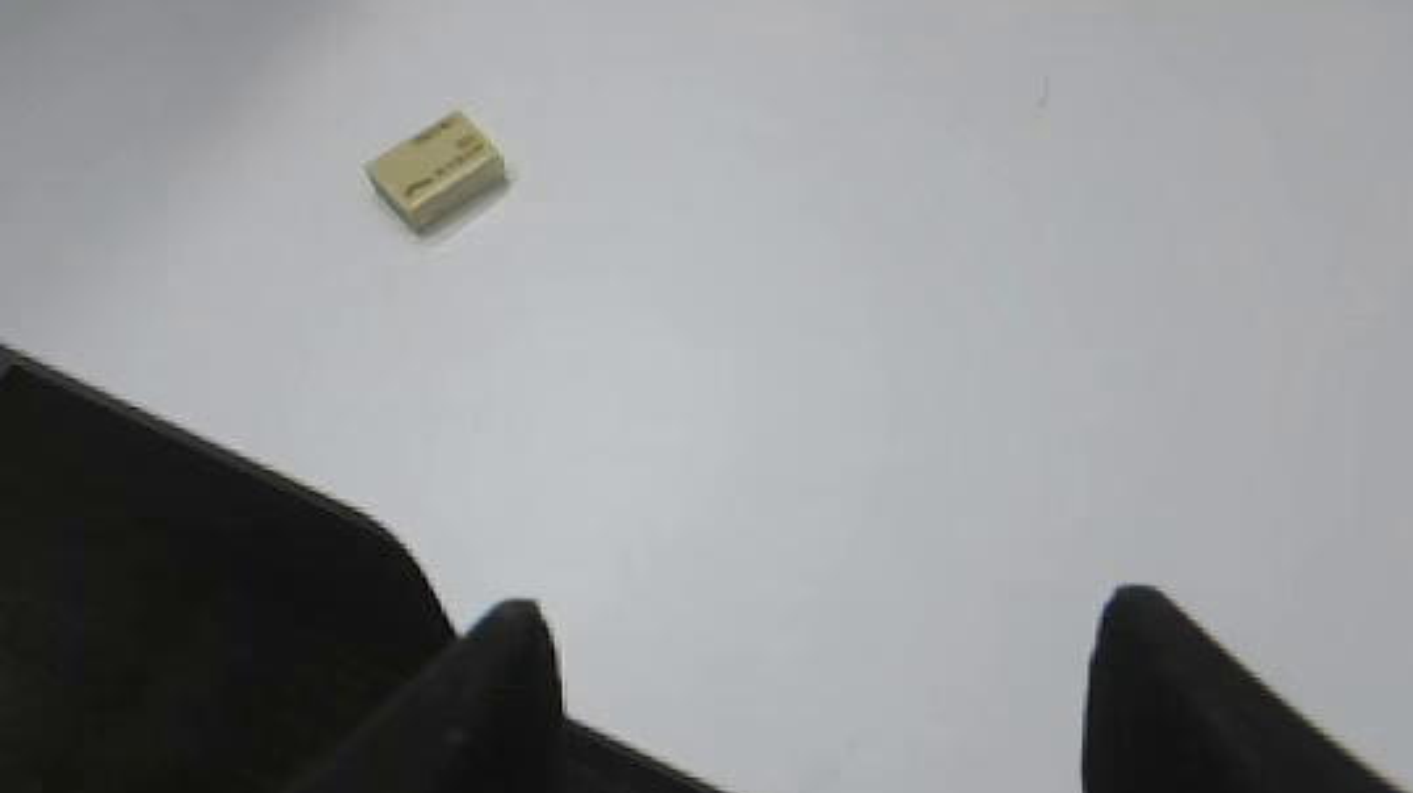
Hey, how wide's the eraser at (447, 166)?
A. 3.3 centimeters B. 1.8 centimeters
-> A
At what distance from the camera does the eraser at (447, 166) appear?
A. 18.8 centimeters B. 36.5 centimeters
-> B
